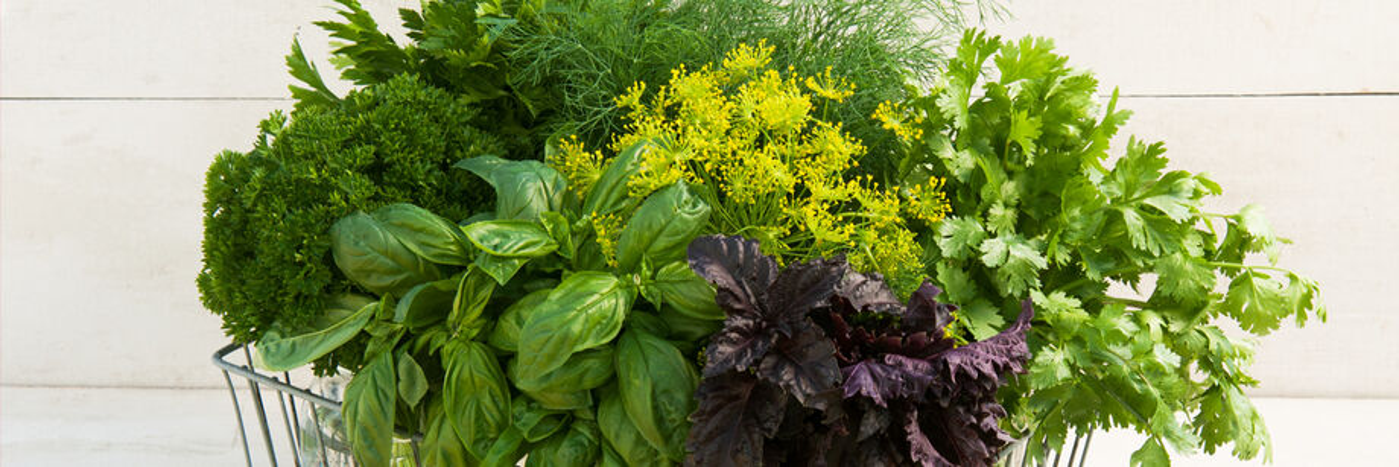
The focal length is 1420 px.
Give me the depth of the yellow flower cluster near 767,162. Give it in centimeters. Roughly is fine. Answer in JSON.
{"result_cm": 62}
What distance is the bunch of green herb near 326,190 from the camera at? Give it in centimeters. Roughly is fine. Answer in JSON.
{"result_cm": 66}
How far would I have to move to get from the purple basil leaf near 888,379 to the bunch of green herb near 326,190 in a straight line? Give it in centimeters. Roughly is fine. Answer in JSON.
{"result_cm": 28}
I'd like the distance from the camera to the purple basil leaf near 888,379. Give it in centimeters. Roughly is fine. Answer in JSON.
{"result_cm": 57}
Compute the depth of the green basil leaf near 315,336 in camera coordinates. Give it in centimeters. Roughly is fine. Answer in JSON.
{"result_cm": 65}
